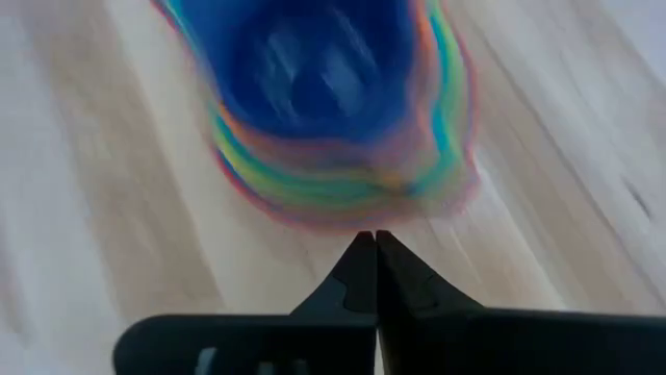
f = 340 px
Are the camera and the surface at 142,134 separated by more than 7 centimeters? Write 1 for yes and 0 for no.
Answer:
1
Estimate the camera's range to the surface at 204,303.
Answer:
14.1 centimeters
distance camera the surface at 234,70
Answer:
15.8 centimeters
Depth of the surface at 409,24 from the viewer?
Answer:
15.6 centimeters
